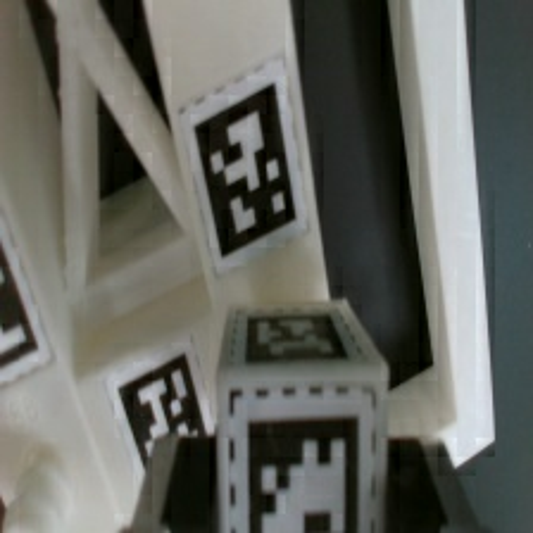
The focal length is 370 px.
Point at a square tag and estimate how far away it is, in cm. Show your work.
Pixel: (241, 146)
Opposite edges: (196, 177), (296, 155)
Span in pixels = sqrt((296 - 196)**2 + (177 - 155)**2) = 102 px
Actual span ~ 2.4 cm
Distance = focal length * actual span / span in pixels = 370 * 2.4 / 102 = 8.7 cm
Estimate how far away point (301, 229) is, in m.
0.094
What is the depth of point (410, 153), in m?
0.192
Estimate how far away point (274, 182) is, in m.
0.091
